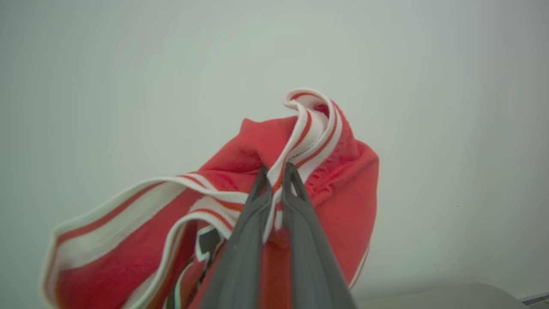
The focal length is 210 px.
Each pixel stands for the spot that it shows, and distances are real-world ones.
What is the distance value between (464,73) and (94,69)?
834mm

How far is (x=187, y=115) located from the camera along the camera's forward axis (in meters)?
0.448

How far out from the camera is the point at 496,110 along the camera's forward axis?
0.522 meters

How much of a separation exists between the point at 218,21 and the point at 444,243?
952 millimetres

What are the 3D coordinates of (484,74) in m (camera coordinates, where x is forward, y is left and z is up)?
(0.494, -0.522, 0.223)

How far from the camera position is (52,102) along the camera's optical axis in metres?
0.407

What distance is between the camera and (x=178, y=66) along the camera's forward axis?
42.5 centimetres

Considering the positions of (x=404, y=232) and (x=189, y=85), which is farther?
(x=404, y=232)

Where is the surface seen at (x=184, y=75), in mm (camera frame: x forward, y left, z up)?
(430, 188, 183)

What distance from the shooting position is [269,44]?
433 millimetres

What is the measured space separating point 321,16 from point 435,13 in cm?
26.4

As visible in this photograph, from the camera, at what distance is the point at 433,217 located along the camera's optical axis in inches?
26.66

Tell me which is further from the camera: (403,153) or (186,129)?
(403,153)

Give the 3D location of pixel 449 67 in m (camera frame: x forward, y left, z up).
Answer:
(0.483, -0.419, 0.231)

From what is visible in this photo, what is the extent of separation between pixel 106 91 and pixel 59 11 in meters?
0.166

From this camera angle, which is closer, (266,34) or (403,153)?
(266,34)

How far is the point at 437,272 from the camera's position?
0.735m

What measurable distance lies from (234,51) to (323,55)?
187 mm

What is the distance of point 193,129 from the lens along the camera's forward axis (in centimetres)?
45.4

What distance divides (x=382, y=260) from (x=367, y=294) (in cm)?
13.3

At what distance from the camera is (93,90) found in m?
0.415
